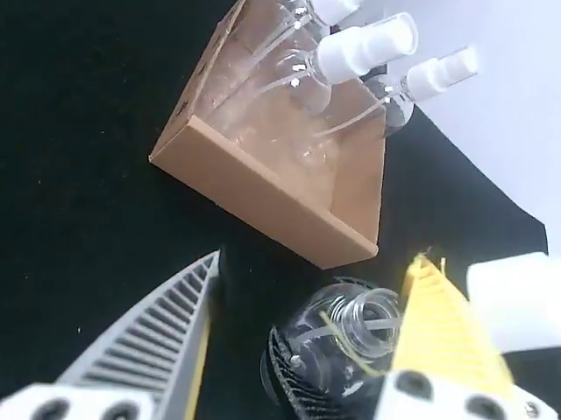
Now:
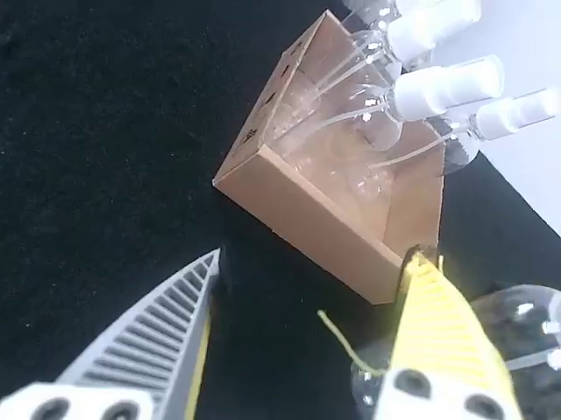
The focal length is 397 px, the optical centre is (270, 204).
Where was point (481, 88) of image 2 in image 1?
[396, 47]
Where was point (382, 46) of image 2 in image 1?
[307, 11]
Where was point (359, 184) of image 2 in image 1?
[305, 153]
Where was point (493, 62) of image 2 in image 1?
[406, 21]
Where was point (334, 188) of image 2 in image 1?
[278, 158]
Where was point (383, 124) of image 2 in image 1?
[312, 89]
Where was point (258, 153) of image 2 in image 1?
[188, 125]
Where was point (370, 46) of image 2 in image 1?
[297, 11]
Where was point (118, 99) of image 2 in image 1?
[40, 77]
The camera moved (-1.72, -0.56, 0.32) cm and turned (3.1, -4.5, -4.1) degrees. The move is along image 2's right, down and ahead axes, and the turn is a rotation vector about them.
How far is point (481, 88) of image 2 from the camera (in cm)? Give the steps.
Match in image 1: (396, 47)
Lens distortion: small
Without the rotation = (396, 47) rotated by (-3.1, 4.5, 4.1) degrees = (439, 78)
Shift in x = 439 - 481 = -42 px
Pixels from centre = 439 - 270 = 169 px
Depth = (focal length * move right - pixels from centre * move ahead) / shift = (397 * (-1.72) - 169 * 0.32) / (-42) = (-682.84 - 54.08) / (-42) = -736.92 / (-42) = 17.5 cm
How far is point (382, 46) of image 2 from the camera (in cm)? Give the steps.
Match in image 1: (307, 11)
Lens distortion: small
Without the rotation = (307, 11) rotated by (-3.1, 4.5, 4.1) degrees = (350, 39)
Shift in x = 350 - 382 = -32 px
Pixels from centre = 350 - 270 = 80 px
Depth = (focal length * move right - pixels from centre * move ahead) / shift = (397 * (-1.72) - 80 * 0.32) / (-32) = (-682.84 - 25.6) / (-32) = -708.44 / (-32) = 22.1 cm
